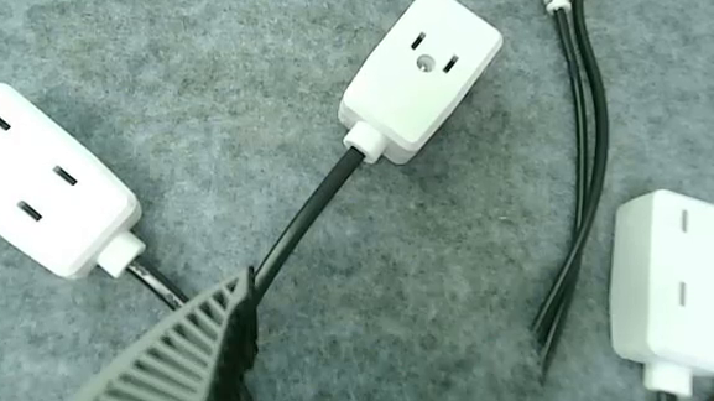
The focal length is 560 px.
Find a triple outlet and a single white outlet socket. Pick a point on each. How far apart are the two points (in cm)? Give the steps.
Triple outlet: pixel (665, 279), depth ≈ 15.1 cm
Single white outlet socket: pixel (420, 74), depth ≈ 14.9 cm
Difference in the image plane ≈ 8.5 cm
Depth difference = 15.1 - 14.9 = 0.2 cm
Straight-line distance = √(difference in the image plane² + depth difference²) = √(8.5² + 0.2²) = 8.5 cm
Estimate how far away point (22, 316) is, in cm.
14.5
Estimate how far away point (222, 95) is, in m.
0.16
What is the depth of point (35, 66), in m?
0.16
